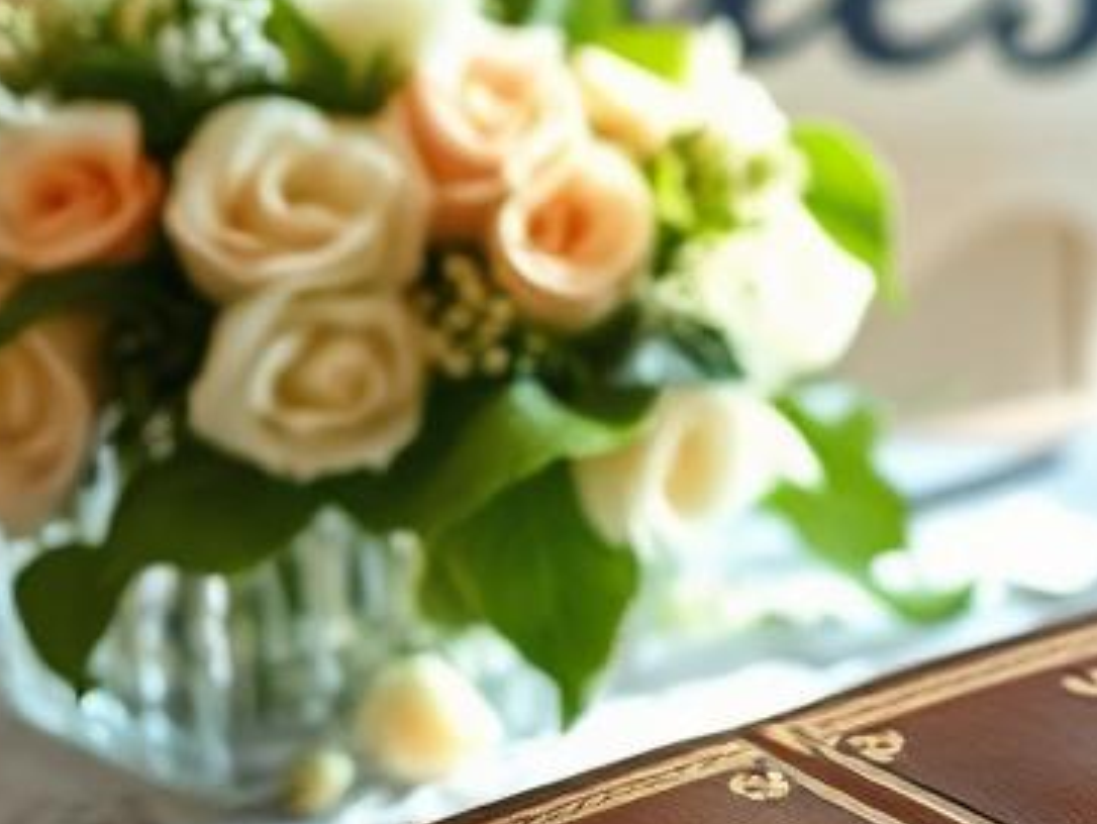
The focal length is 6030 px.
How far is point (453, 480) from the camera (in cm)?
109.5
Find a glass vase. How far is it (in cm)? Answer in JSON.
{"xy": [253, 661], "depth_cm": 115.4}
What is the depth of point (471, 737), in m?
1.14
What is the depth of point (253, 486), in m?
1.11
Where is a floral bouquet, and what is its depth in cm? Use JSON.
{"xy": [343, 268], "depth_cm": 108.8}
